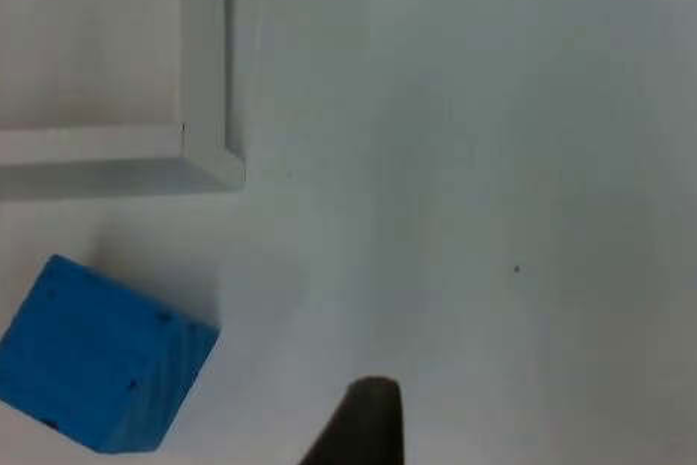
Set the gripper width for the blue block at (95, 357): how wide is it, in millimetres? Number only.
65

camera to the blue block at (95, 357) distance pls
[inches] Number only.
11.8

